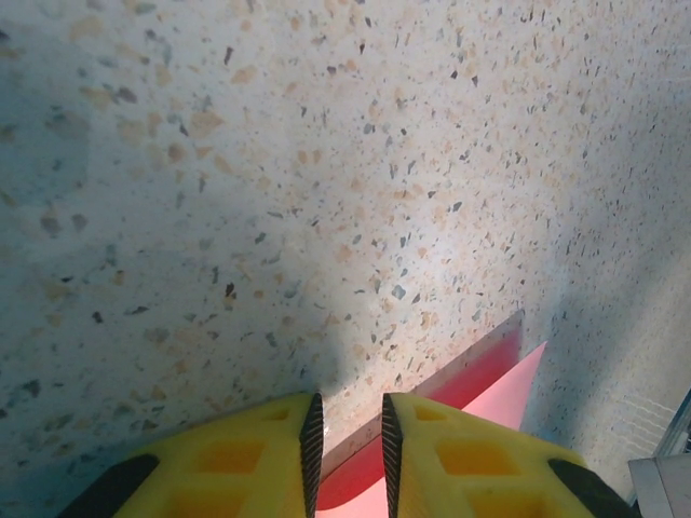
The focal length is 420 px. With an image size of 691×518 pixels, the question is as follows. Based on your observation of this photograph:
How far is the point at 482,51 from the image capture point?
0.102 m

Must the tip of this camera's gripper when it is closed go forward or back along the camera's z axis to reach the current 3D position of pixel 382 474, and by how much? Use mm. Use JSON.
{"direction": "forward", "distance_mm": 30}

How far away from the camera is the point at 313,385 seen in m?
0.092

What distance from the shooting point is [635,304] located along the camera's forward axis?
252mm

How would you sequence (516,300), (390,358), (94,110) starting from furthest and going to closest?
(516,300) → (390,358) → (94,110)

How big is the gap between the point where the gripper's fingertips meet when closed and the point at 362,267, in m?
0.032

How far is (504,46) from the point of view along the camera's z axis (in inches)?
4.25

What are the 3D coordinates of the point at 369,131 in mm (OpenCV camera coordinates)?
(5, -26, 85)

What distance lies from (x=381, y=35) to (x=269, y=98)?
0.094ft

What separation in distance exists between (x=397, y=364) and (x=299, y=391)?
3.1 centimetres

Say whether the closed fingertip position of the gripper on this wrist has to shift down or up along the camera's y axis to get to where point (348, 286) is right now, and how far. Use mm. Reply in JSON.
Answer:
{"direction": "up", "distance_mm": 28}

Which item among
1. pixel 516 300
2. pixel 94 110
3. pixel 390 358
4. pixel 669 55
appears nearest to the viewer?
pixel 94 110

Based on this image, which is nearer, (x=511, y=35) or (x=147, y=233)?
(x=147, y=233)

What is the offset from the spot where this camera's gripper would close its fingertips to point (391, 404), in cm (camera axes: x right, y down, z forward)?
(0.8, -0.6, -1.1)

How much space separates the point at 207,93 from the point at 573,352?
20.0cm

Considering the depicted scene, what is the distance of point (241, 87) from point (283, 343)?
0.048m

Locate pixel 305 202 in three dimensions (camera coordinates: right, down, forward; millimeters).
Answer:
(-8, -11, 79)

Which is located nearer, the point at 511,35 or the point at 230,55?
the point at 230,55

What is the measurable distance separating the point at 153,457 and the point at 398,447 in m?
0.039

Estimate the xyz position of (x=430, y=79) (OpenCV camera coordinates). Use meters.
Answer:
(0.019, -0.040, 0.093)

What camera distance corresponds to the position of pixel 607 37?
0.472ft

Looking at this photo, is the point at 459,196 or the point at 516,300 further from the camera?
the point at 516,300

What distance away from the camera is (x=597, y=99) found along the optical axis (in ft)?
0.495

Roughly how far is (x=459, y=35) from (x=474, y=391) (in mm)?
109

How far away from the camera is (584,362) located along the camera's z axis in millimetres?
213

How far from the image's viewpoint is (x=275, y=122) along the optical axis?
0.235 ft

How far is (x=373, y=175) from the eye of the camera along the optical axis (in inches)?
3.50
